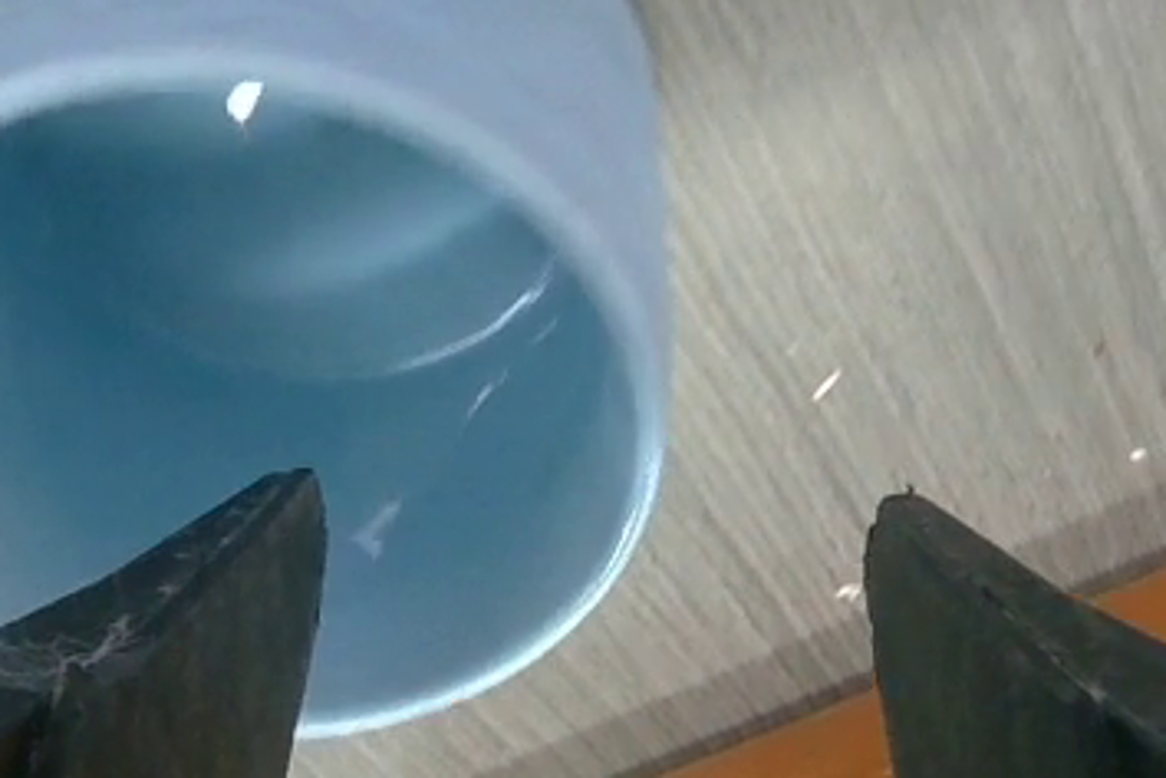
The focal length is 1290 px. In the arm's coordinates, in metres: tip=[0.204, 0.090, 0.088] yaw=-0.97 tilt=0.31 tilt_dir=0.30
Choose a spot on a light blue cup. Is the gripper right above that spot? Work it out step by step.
Light blue cup: at (255, 173)
Spot straight below the gripper: (591, 507)
Error right in the image ≈ -0.048 m
Error up in the image ≈ 0.006 m
Image right, in the arm's axes = (cos(yaw), sin(yaw)) = (cos(-0.97), sin(-0.97)) = (0.565, -0.825)
Image up, in the arm's axes = (-sin(yaw), cos(yaw)) = (0.825, 0.565)
Move = error right · image right + error up · image up = -0.048 · (0.565, -0.825) + 0.006 · (0.825, 0.565) = (-0.022, 0.043) m
New position = tip + move = (0.204, 0.090) + (-0.022, 0.043) = (0.182, 0.133) m
Length of the move = √((-0.022)² + 0.043²) = 0.048 m
Lined up (within 0.02 m)? 0.048 ≥ 0.02, so no
